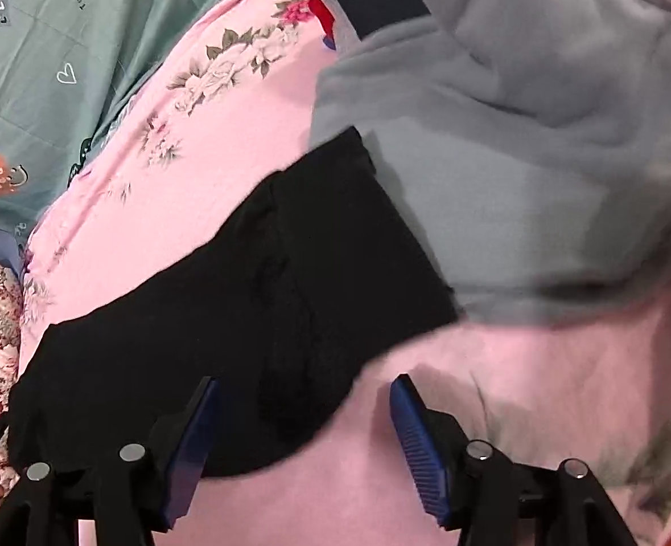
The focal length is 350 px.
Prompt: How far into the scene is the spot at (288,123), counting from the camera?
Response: 269 mm

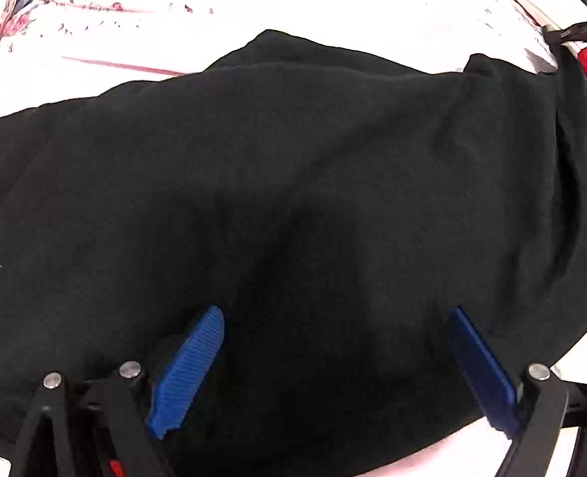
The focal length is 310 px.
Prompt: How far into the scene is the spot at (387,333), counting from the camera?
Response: 115 mm

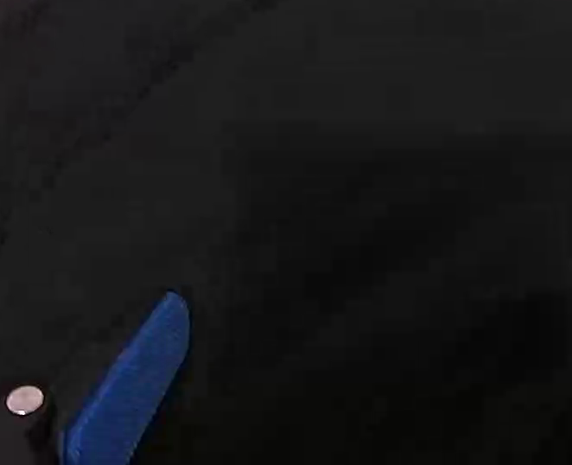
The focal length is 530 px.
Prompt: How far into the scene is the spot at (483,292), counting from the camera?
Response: 116 mm

